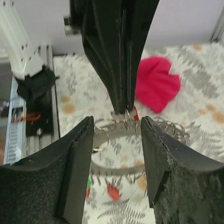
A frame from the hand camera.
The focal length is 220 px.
> Compute the distance from the fingertips to the red-tagged key at 113,191. Report lengths in cm. Digits only.
39
